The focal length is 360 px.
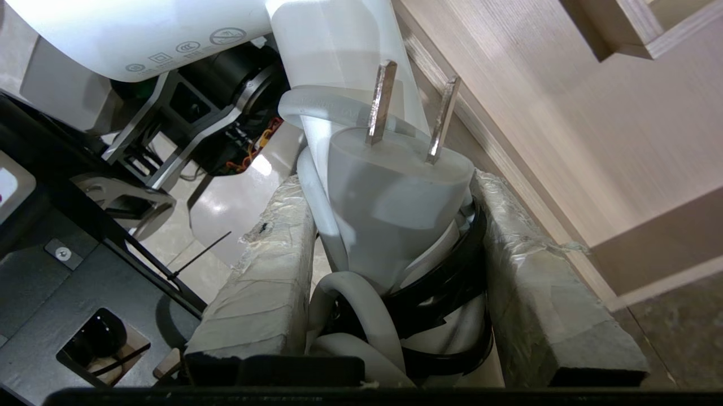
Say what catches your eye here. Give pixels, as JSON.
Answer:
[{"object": "barrel", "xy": [140, 33]}]

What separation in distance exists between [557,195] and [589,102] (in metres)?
0.13

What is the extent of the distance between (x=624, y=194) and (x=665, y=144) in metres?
0.08

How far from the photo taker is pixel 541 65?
0.44m

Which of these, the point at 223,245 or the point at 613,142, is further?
the point at 223,245

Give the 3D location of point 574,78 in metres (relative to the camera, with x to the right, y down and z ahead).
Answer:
(0.256, -0.154, 0.441)

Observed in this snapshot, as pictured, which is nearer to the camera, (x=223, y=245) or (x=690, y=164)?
(x=690, y=164)

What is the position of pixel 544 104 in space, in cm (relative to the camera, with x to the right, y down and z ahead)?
(23.0, -12.8, 46.1)

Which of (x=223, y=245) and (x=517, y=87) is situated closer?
(x=517, y=87)

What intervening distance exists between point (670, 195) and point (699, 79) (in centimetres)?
14.6

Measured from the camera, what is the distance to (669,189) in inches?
18.62

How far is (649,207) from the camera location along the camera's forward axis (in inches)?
19.23

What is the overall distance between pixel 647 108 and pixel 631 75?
4.6 cm

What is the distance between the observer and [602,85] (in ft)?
1.44

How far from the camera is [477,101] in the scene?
479 millimetres

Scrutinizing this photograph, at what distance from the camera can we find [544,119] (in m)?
0.47

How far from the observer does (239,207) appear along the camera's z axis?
632mm

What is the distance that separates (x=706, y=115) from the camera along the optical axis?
1.411ft
